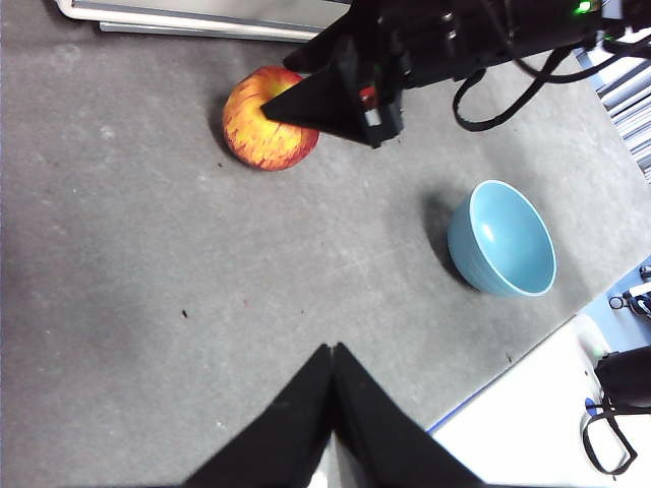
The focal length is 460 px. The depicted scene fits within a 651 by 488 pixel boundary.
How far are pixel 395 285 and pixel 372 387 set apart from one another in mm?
326

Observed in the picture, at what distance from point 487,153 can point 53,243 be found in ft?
1.646

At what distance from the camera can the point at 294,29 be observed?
421 mm

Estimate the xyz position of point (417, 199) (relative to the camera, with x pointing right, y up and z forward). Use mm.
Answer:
(88, 47, 482)

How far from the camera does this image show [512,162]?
62.4 cm

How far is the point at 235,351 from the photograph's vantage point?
312 millimetres

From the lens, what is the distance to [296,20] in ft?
1.352

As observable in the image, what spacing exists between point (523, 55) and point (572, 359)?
37.3cm

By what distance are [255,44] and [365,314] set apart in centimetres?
27.1

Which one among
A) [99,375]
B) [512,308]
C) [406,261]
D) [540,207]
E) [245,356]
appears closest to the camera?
[99,375]

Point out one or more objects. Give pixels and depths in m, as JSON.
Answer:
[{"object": "blue bowl", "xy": [502, 239], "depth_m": 0.508}]

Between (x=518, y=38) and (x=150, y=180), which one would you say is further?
(x=150, y=180)

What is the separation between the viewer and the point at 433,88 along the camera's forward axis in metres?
0.584

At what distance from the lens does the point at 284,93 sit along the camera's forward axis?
1.046ft

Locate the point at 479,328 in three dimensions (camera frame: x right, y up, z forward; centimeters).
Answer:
(14.5, -8.4, 45.8)

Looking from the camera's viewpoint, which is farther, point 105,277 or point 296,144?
point 296,144

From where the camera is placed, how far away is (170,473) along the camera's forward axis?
265mm

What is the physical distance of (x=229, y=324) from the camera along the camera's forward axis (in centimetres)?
31.7
